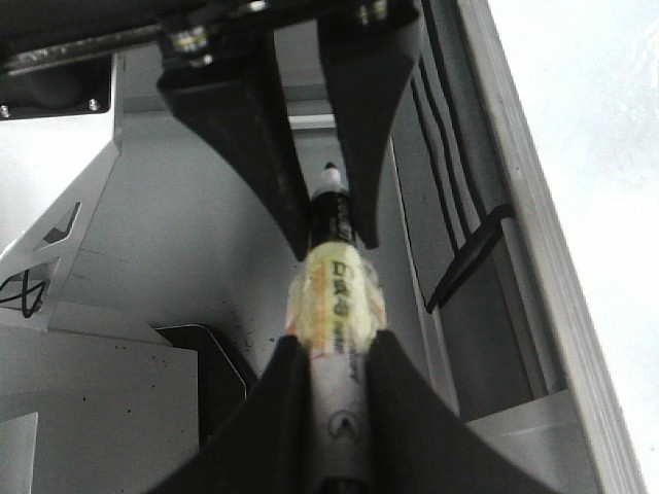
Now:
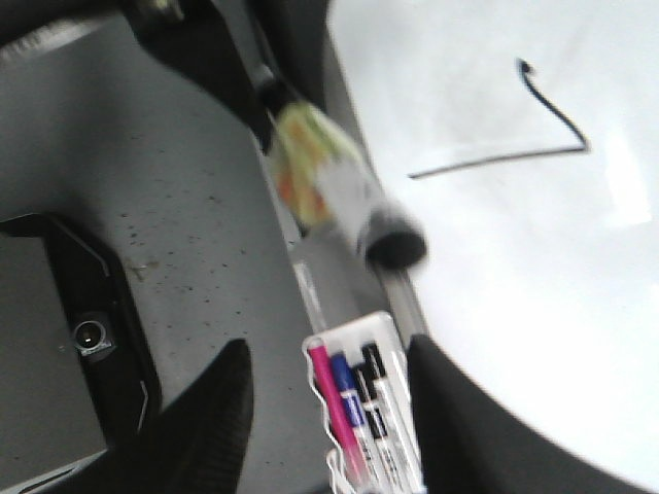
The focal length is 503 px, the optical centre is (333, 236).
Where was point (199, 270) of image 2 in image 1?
hidden
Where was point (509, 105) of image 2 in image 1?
out of view
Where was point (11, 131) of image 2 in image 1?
[196, 245]
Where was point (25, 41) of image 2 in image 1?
moved
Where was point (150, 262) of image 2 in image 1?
hidden
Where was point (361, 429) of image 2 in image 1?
out of view
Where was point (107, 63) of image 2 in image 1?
hidden
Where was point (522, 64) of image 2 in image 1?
out of view
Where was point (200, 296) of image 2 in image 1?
hidden
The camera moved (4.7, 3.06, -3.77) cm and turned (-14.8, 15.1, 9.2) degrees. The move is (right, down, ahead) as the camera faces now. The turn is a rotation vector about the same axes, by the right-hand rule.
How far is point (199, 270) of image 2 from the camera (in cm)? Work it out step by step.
In image 1: hidden, so can't triangulate
Depth ≈ 109.1 cm
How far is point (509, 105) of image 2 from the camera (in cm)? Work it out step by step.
In image 1: out of view, so can't triangulate
Depth ≈ 26.4 cm
